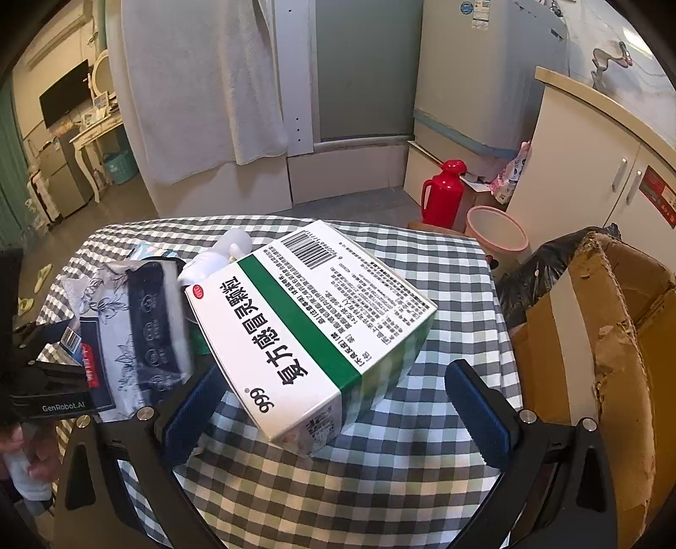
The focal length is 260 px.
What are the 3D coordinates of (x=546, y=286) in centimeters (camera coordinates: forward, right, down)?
(52.4, 54.6, 0.8)

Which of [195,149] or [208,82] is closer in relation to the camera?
[208,82]

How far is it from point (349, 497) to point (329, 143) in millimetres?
1172

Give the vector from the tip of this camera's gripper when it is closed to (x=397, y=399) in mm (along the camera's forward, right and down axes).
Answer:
(33, 39, 42)

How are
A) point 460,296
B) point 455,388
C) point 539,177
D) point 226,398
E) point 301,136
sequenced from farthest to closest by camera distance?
point 301,136 > point 539,177 > point 460,296 > point 226,398 > point 455,388

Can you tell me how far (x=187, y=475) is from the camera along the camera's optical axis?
0.121 metres

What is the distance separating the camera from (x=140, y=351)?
0.116m

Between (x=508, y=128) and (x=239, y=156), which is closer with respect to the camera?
(x=508, y=128)

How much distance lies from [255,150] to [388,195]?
680mm

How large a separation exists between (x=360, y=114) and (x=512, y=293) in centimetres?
92.6

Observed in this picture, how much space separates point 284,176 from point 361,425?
1.087 m

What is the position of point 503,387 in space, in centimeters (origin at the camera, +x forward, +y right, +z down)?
(15.5, 12.3, 7.8)

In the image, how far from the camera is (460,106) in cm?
68.7

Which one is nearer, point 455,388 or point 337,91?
point 455,388

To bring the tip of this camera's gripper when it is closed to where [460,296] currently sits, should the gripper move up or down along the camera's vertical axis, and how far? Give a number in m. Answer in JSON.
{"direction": "up", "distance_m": 0.025}

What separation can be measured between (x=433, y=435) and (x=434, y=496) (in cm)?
4.4

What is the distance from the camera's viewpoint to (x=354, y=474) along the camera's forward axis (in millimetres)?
130

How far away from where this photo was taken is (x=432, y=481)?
12.2 cm

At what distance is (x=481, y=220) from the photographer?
79.1cm

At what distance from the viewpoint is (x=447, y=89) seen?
699 mm

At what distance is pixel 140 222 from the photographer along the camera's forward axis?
1.054ft

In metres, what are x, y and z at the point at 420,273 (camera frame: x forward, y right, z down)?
(0.227, 0.074, -0.010)

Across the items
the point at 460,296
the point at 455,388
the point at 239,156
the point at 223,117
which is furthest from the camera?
the point at 239,156

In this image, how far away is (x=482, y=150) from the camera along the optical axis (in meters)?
0.708

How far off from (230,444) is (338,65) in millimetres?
1155

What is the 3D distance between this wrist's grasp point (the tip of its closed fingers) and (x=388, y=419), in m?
0.067

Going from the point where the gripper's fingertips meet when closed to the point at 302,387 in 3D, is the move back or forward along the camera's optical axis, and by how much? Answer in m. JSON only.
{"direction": "back", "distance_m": 0.050}
